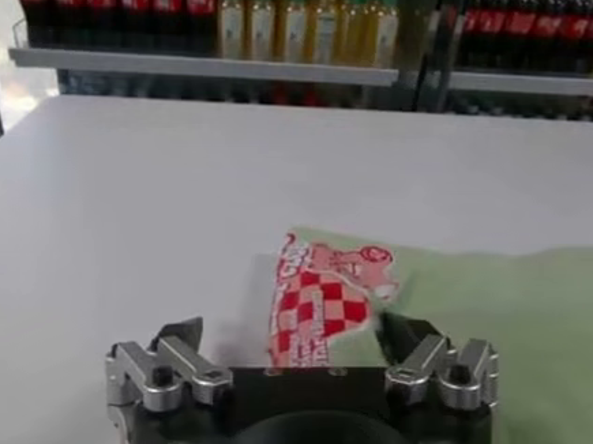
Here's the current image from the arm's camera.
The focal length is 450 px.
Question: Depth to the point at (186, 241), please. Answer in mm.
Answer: 312 mm

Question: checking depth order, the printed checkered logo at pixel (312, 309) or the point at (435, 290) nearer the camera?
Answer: The printed checkered logo at pixel (312, 309)

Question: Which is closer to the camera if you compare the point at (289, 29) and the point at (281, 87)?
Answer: The point at (289, 29)

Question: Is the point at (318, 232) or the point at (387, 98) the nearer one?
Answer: The point at (318, 232)

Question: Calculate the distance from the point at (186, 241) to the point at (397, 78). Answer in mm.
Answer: 923 mm

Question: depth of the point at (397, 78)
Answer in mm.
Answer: 1099 mm

